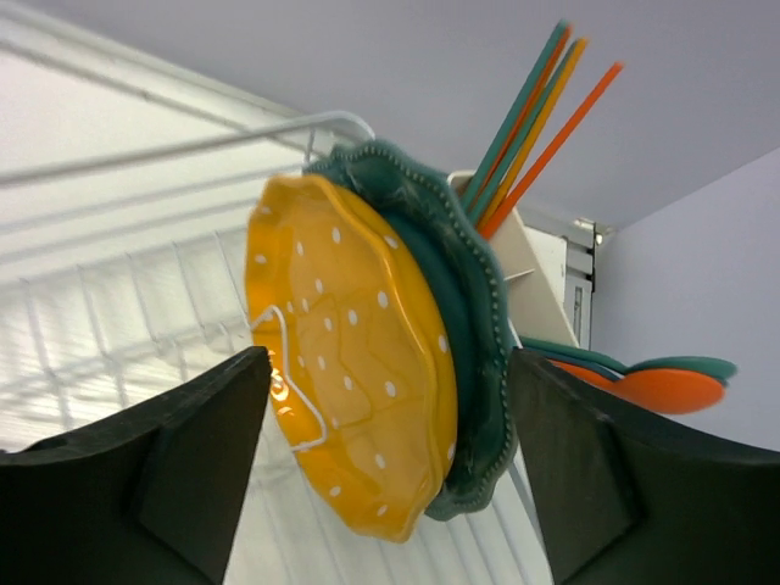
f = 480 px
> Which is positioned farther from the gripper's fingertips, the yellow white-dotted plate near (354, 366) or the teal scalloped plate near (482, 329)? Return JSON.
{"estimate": "yellow white-dotted plate"}
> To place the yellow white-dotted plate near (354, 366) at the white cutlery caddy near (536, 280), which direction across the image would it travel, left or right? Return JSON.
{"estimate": "right"}
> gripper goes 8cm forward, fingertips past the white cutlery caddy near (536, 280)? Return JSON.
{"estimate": false}
